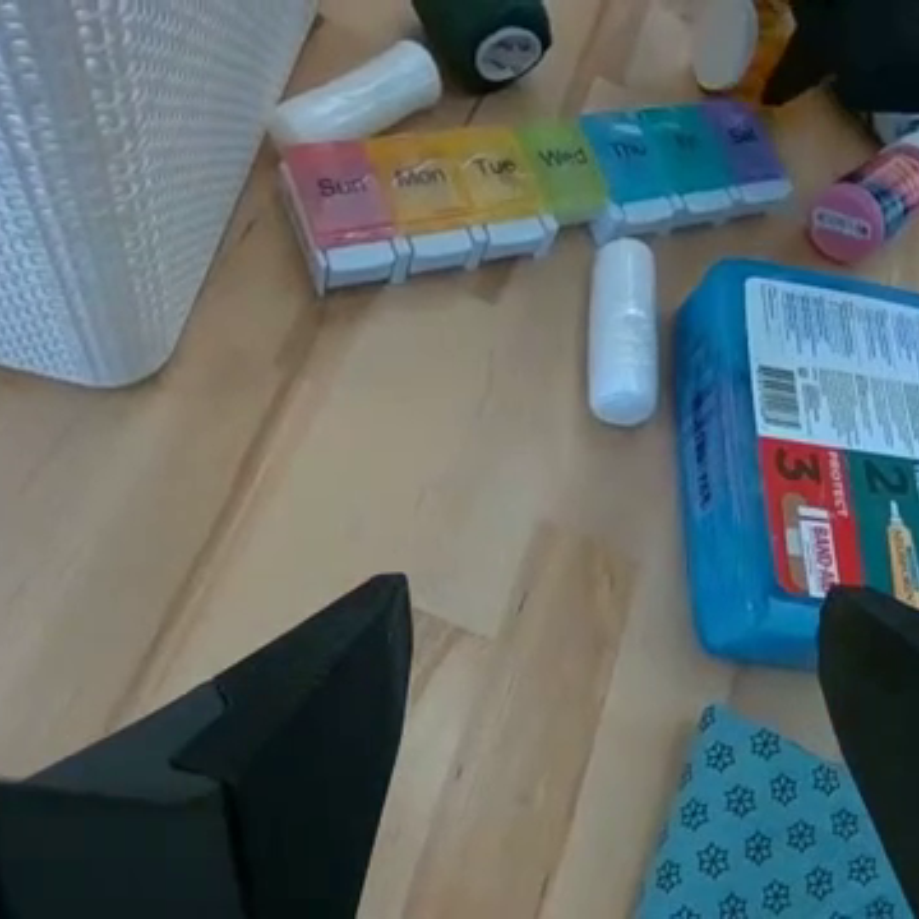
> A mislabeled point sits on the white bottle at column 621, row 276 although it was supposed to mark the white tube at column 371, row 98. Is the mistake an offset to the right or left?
right
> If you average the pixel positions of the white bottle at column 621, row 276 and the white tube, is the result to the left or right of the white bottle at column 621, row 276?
left
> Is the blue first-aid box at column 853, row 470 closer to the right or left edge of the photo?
right
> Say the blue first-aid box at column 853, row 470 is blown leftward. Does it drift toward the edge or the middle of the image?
the middle
